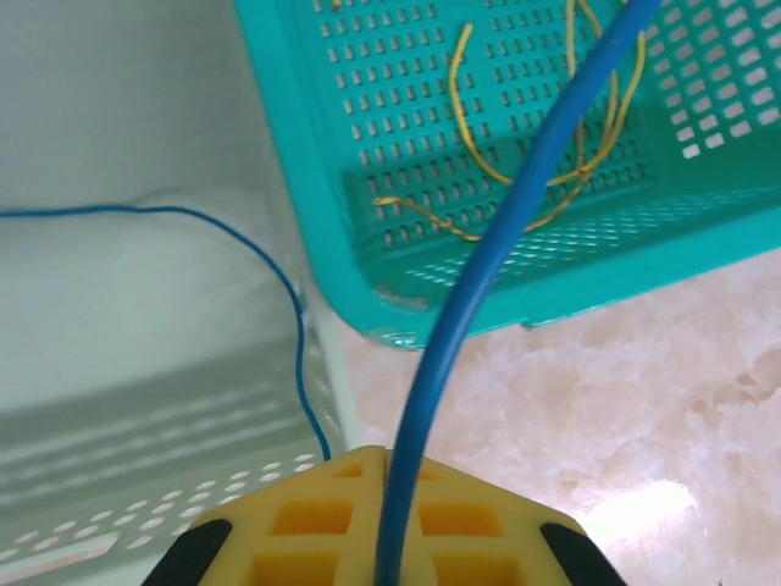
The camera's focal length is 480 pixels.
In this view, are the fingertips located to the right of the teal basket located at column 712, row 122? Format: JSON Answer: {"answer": false}
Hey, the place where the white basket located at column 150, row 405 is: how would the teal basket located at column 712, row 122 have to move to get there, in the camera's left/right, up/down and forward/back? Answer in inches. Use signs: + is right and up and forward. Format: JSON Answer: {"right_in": -11.6, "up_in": -5.9, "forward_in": -1.1}
